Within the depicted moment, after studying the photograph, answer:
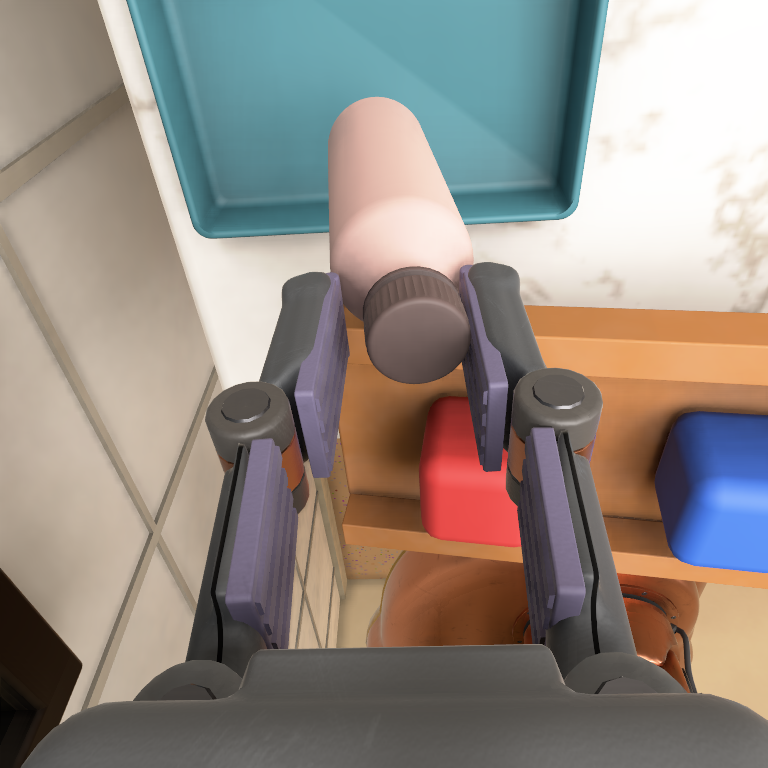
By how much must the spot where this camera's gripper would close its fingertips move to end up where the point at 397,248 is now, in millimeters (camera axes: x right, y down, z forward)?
(-1, -21, -5)

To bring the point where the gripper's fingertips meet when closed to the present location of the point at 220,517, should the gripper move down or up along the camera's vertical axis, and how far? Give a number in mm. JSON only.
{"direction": "down", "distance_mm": 30}

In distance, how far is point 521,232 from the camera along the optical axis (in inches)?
12.41

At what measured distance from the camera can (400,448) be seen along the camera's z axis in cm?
30.4

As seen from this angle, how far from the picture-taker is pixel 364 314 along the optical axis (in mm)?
130

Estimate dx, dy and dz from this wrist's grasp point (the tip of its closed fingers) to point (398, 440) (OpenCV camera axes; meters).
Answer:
(0.003, 0.037, 0.165)

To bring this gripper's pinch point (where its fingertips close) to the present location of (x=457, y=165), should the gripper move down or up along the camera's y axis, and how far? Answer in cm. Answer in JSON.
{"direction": "up", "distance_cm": 9.8}

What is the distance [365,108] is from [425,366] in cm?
11.6

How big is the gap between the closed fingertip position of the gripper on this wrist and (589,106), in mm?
169

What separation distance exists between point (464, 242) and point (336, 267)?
3.1cm

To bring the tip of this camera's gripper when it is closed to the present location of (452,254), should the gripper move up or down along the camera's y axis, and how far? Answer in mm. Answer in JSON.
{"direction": "up", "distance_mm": 21}

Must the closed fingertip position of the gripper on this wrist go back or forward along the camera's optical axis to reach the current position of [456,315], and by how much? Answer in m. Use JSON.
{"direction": "back", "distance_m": 0.019}

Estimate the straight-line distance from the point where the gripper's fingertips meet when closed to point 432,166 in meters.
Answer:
0.060

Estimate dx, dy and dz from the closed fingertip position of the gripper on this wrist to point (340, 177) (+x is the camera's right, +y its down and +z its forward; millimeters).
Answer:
(-16, -49, 29)

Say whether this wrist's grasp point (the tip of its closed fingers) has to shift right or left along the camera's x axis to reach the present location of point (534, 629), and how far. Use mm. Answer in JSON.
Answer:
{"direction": "right", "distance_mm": 19}

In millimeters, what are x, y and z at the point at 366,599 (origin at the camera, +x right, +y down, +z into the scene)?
(-63, 776, 2126)

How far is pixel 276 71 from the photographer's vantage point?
26.3cm

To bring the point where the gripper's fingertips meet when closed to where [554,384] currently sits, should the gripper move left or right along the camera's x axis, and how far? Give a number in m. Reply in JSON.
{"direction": "right", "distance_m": 0.025}

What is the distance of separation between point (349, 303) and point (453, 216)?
3.2cm

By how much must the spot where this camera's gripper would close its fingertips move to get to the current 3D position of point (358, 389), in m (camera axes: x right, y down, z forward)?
(-0.016, 0.011, 0.146)
